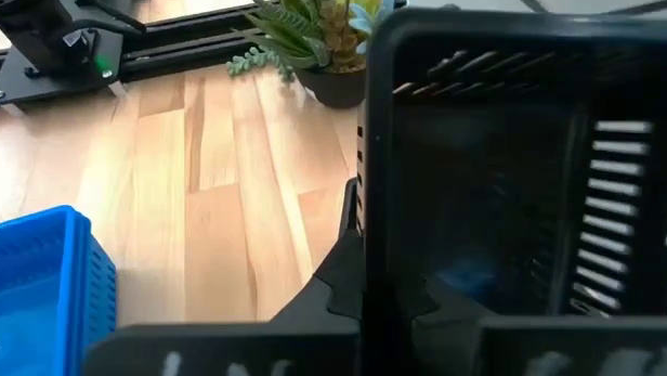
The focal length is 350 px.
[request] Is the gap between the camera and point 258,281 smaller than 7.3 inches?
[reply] no
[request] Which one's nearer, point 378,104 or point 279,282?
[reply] point 378,104
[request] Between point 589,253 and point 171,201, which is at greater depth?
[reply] point 171,201
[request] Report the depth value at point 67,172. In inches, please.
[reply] around 12.3 inches
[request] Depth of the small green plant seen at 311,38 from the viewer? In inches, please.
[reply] around 10.6 inches
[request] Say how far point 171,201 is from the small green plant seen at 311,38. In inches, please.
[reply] around 6.8 inches
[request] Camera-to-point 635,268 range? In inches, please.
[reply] around 5.9 inches
